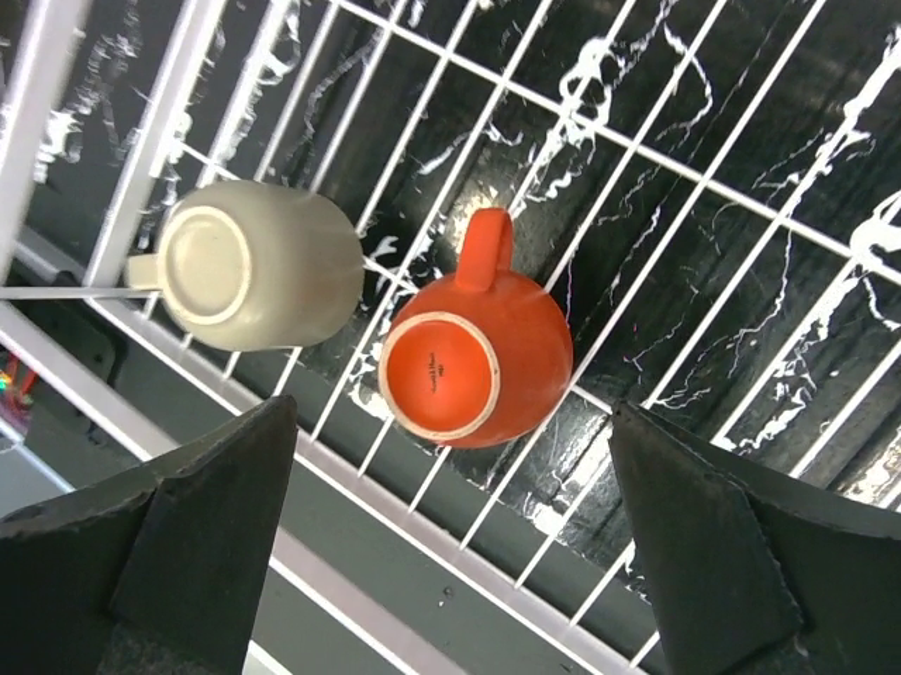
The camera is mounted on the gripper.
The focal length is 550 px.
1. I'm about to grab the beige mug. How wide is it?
about 7.2 cm
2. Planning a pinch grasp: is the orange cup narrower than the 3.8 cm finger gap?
no
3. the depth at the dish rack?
about 19.1 cm
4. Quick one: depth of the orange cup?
about 15.5 cm
